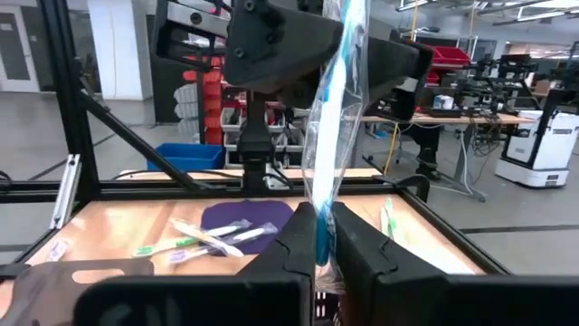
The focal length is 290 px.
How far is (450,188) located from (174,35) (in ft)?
10.738

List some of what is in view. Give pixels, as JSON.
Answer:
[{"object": "clear wrapper", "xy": [330, 136]}]

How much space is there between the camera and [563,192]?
118.31 inches

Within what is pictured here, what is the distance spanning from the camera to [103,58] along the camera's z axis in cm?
481.9

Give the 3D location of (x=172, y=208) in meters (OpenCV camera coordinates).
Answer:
(-0.253, 0.095, 0.621)

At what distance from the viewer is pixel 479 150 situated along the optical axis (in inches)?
115.55

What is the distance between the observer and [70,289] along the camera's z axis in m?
0.334

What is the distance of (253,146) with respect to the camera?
0.644 meters

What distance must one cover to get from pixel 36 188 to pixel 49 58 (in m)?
0.295

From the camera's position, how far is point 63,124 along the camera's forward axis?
0.570m

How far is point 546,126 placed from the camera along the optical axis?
2.809m

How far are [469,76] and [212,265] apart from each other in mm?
4056

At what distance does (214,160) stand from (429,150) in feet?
7.104

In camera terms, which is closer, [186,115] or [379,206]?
[379,206]

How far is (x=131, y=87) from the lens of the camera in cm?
500.6

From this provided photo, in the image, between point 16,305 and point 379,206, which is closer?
point 16,305

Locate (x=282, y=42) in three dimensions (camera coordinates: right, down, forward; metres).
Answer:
(-0.004, -0.061, 0.147)

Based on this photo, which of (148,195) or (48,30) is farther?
(148,195)
